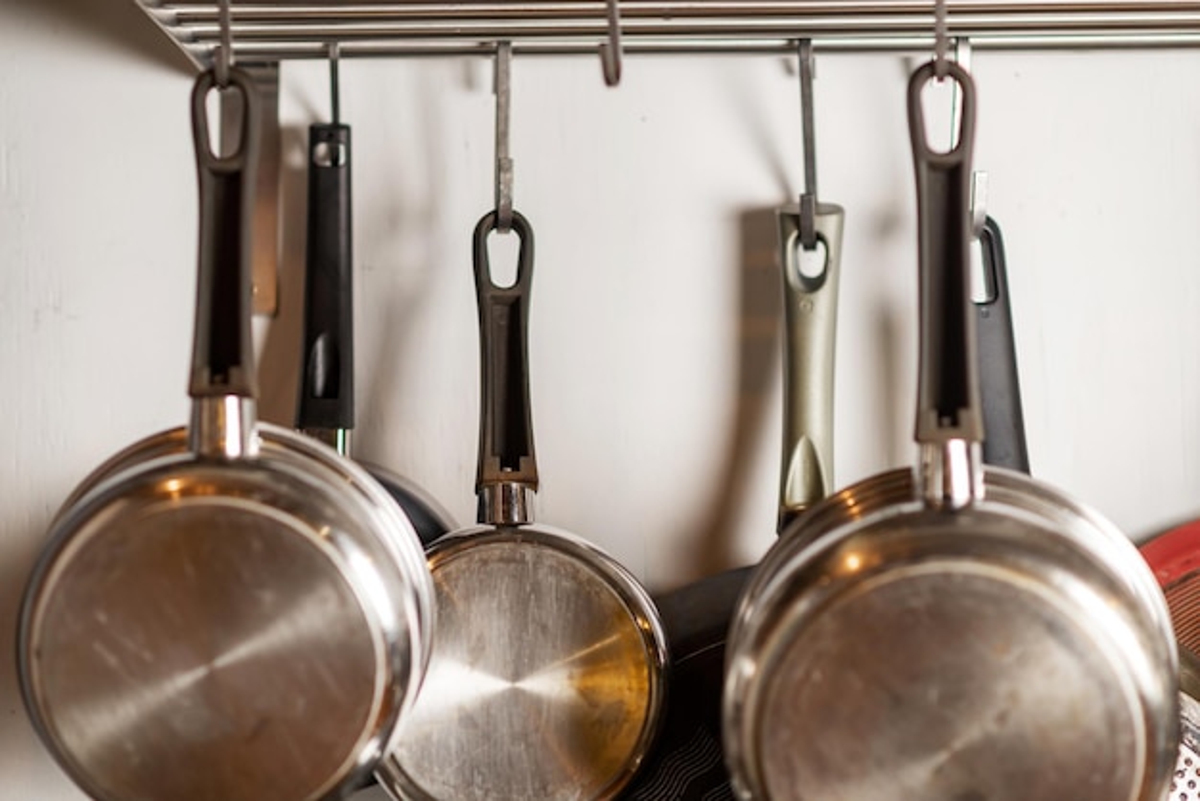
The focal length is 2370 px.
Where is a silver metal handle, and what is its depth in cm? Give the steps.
Location: (809, 357)
Endpoints: (802, 510), (817, 204)
Size in the image = √((817 - 802)² + (510 - 204)²) = 306 px
True size ≈ 14.7 cm
Depth = focal length × true size / size in the image = 2370 × 14.7 / 306 = 113.9 cm
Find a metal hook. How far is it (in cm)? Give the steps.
Location: (807, 146)
Endpoints: (806, 39), (809, 250)
Size in the image = √((809 - 806)² + (250 - 39)²) = 211 px
True size ≈ 10.2 cm
Depth = focal length × true size / size in the image = 2370 × 10.2 / 211 = 114.6 cm
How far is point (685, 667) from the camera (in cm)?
113.0
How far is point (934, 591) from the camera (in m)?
0.963
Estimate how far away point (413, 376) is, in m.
1.179
